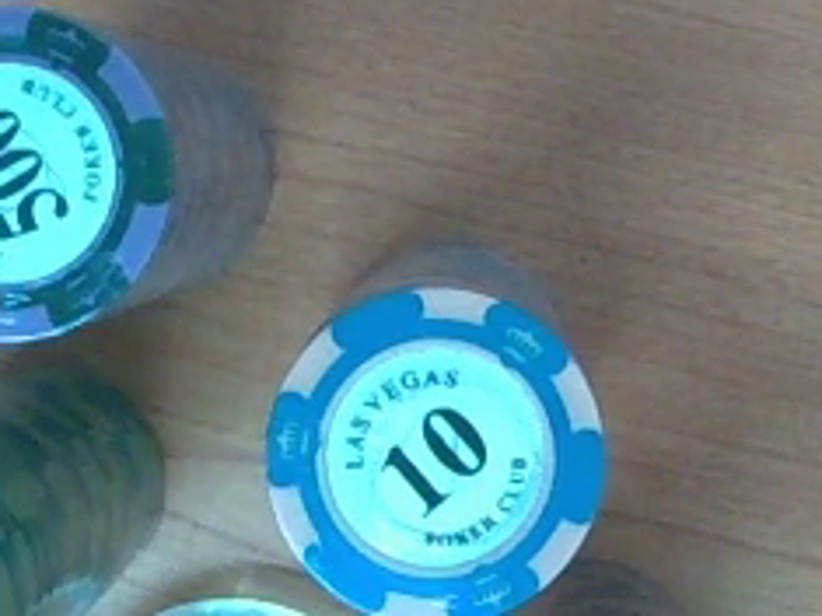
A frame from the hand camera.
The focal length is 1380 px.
Query: Tell me the distance between the camera and the token at x=431, y=442. Round it. Reply in plain English.
Result: 6 inches, roughly.
Query: Planning a pinch grasp: is the token at x=431, y=442 narrower than the 3.1 inches finger gap? Write 1 for yes and 0 for no.
Result: 1
